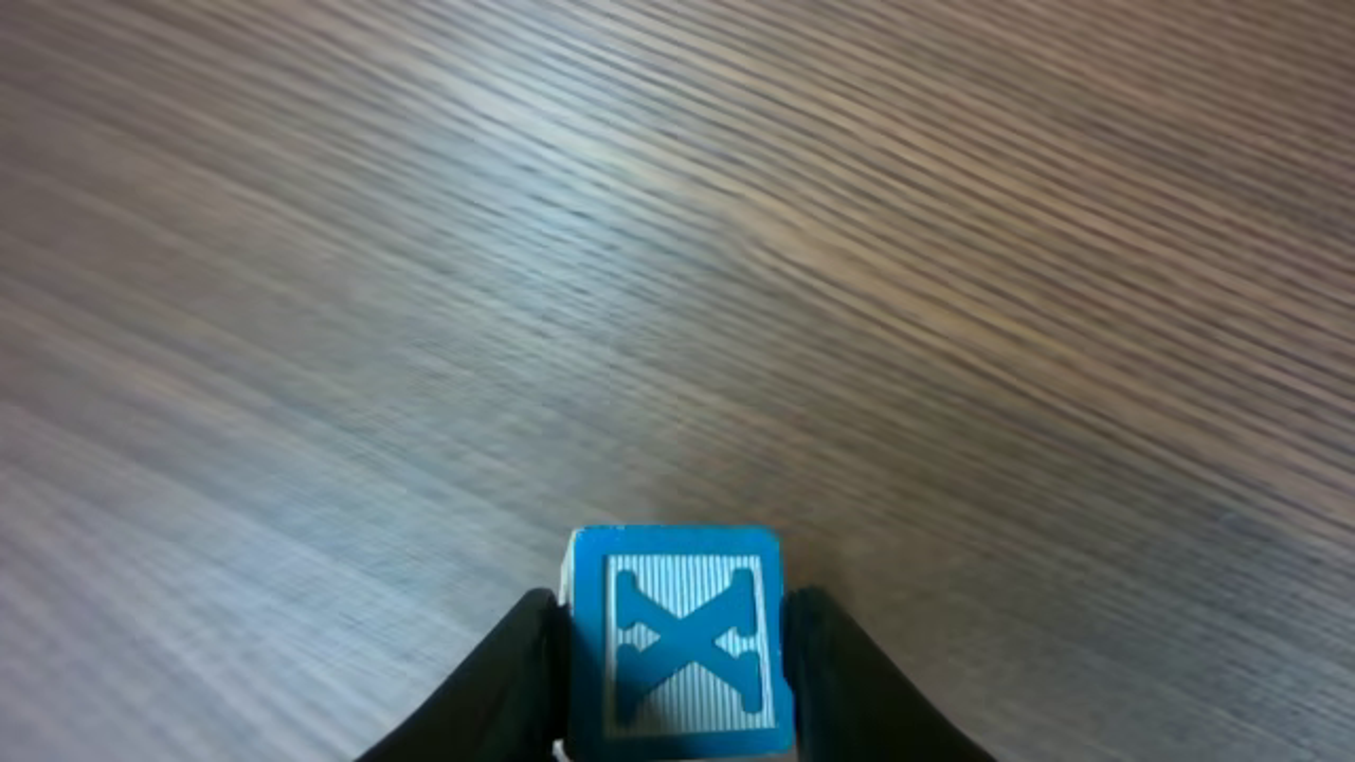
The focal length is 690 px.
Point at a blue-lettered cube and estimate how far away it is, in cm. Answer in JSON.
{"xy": [680, 695], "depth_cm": 8.7}
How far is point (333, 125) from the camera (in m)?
0.15
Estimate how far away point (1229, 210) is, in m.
0.12
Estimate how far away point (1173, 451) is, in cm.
12.4
